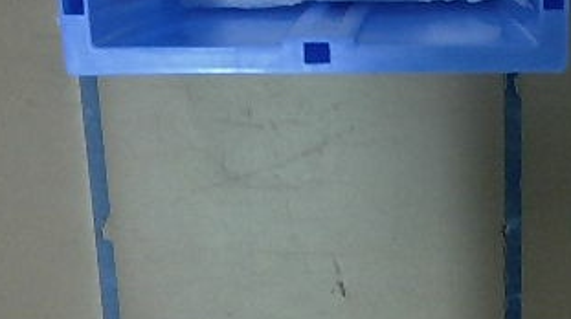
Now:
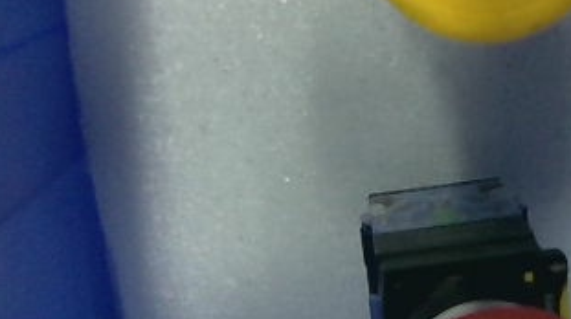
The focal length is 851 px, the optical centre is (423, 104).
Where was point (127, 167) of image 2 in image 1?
out of view
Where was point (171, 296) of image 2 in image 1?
out of view
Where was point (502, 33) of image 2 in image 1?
out of view
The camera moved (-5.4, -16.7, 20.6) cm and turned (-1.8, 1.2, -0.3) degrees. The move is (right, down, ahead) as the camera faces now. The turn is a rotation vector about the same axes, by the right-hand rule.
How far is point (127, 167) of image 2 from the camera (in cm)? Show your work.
Match in image 1: out of view, so can't triangulate
Depth ≈ 20.6 cm
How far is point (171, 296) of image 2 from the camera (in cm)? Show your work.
Match in image 1: out of view, so can't triangulate
Depth ≈ 21.4 cm
